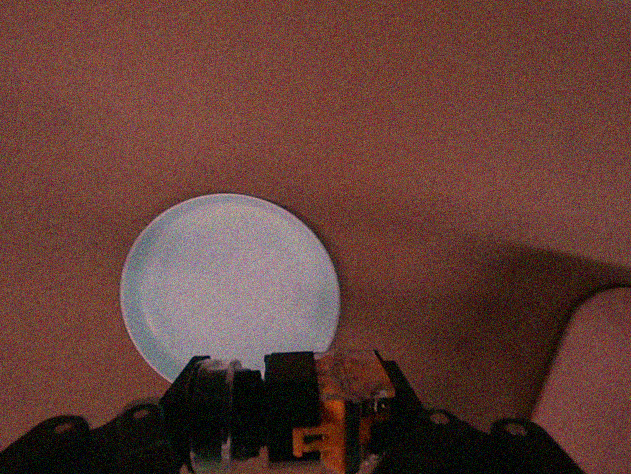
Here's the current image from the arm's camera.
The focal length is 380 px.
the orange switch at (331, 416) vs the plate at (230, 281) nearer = orange switch
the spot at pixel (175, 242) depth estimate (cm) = 32.6
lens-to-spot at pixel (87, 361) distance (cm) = 35.2
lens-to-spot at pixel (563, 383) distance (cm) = 33.8
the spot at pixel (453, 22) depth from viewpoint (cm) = 30.1
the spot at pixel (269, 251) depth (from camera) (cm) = 33.0
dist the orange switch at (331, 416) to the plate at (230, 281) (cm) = 23.2
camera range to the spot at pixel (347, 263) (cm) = 33.9
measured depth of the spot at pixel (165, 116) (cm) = 30.9
